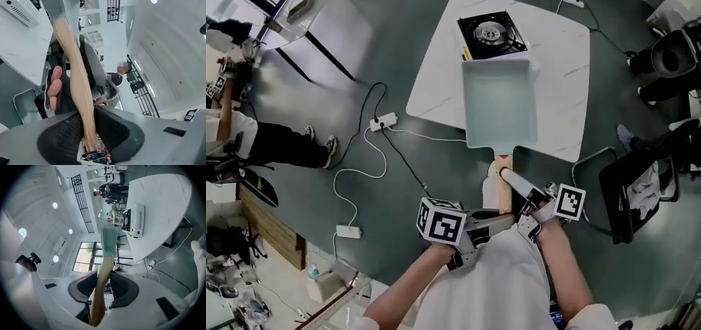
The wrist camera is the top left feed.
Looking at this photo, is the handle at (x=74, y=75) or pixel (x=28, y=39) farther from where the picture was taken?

Pixel (x=28, y=39) is further.

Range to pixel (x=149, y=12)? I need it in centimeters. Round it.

Somewhere near 341 centimeters.

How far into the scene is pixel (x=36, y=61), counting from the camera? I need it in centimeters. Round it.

It's about 38 centimeters away.

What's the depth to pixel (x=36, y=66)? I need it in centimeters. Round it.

About 38 centimeters from the camera.

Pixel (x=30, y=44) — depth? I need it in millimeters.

It's 314 millimeters away.

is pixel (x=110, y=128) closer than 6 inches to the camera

Yes.

